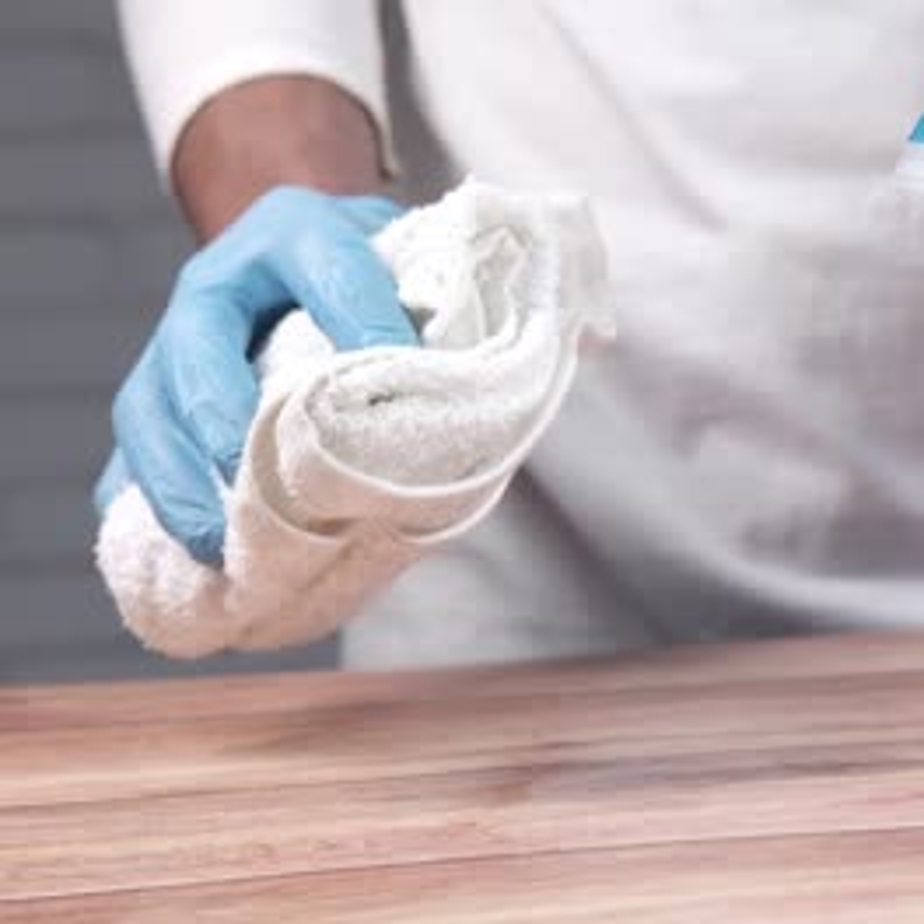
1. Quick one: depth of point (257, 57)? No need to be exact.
159 centimeters
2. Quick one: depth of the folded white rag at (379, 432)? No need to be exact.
123 centimeters
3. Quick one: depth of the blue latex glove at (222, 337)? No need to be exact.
136 centimeters
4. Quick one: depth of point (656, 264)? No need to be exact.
156 centimeters
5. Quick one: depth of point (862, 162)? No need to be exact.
155 centimeters
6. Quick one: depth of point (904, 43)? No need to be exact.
153 centimeters
